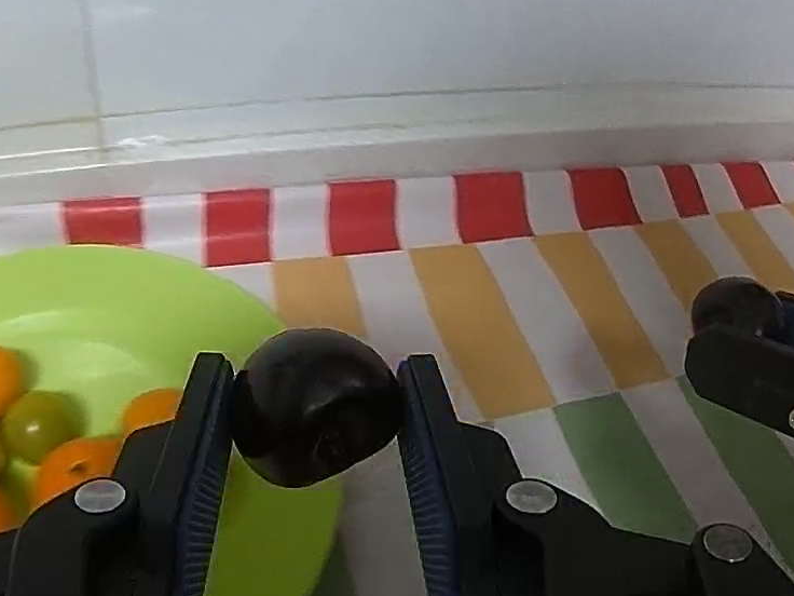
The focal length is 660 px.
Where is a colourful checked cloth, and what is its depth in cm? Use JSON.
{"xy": [591, 293], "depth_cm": 31.3}
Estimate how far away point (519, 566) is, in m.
0.067
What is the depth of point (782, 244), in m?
0.346
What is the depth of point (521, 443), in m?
0.244
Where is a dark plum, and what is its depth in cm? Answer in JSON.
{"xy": [315, 414], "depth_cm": 10.2}
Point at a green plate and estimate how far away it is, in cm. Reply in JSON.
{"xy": [94, 314], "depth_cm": 27.7}
